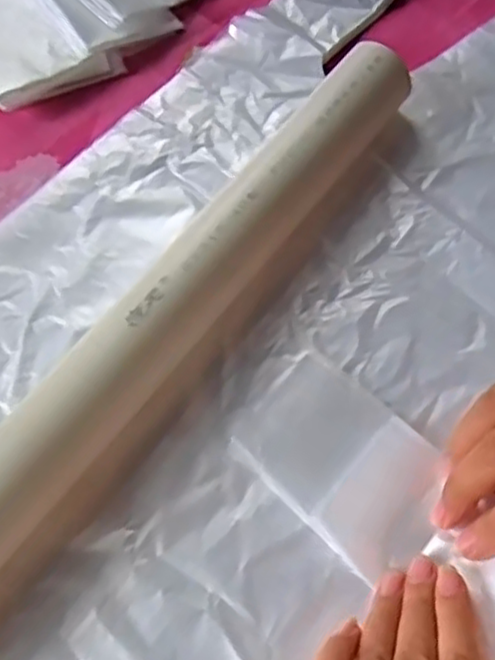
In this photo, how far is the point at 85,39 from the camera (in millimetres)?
386

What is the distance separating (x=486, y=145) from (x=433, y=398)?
14.5 cm

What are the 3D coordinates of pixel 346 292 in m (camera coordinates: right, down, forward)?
(0.049, -0.018, 0.335)

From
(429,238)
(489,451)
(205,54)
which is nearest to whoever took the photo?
(489,451)

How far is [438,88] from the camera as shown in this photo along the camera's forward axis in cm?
37.0

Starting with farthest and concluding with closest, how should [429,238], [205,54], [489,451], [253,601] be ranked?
[205,54]
[429,238]
[253,601]
[489,451]

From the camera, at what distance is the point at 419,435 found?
0.307 metres

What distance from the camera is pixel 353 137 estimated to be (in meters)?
0.336

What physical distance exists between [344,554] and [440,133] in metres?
0.222

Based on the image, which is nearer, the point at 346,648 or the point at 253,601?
the point at 346,648

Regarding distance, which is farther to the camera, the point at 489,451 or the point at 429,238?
the point at 429,238

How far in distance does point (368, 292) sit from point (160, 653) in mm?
180

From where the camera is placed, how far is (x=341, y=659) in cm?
26.1

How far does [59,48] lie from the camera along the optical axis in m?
0.387

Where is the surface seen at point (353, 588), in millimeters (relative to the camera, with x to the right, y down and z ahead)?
(45, 107, 291)

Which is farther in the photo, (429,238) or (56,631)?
(429,238)

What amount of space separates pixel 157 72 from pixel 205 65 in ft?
0.095

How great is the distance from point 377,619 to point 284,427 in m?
0.087

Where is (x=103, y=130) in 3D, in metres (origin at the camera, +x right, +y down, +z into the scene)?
(-0.079, -0.111, 0.384)

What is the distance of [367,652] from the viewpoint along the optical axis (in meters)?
0.260

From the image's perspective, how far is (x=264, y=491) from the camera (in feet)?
1.003

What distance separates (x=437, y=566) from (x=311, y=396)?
0.293ft

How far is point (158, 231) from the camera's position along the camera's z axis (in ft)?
1.172
